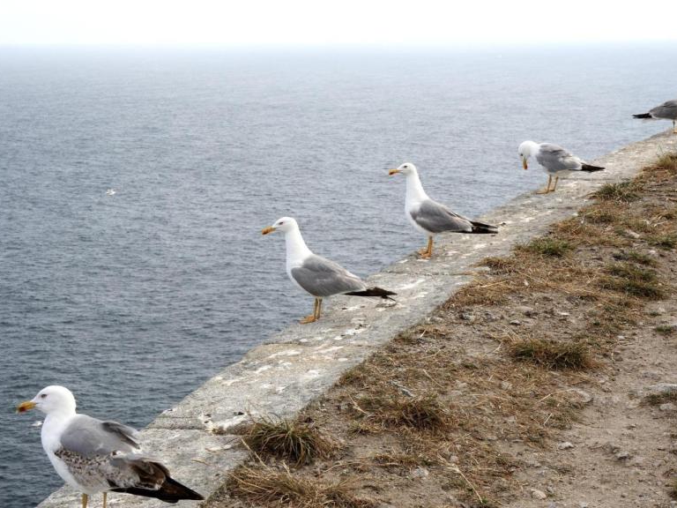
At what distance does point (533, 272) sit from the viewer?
1010 centimetres

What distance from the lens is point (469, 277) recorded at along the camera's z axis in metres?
10.2

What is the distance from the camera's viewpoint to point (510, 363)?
7.73 m

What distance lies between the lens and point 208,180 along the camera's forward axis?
60.3 metres

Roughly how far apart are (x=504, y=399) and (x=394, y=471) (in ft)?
4.61

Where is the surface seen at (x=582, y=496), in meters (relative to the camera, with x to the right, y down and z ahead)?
(1.63, 1.62, 5.84)

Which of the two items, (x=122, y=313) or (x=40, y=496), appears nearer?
(x=40, y=496)

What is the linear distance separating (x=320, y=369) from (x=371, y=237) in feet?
119

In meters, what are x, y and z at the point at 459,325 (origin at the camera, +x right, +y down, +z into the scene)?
(1.20, 0.71, 8.62)

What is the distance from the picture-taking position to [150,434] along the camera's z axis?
6826 millimetres

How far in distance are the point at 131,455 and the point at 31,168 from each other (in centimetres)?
6378

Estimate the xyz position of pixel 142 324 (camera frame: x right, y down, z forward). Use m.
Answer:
(-7.73, 2.79, 34.02)

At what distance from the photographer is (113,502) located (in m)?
6.07

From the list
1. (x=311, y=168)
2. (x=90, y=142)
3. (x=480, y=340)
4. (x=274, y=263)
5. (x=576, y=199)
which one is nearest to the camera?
(x=480, y=340)

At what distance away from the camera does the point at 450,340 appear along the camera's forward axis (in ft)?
27.0

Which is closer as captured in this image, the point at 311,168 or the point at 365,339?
the point at 365,339

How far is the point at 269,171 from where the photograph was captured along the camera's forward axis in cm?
6268

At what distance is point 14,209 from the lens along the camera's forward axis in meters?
52.6

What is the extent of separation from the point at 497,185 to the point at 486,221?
43839 mm

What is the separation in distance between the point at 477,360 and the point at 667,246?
4.19 metres

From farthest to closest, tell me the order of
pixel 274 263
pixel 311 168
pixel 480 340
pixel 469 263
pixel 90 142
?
pixel 90 142 → pixel 311 168 → pixel 274 263 → pixel 469 263 → pixel 480 340

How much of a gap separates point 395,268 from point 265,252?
32.5m
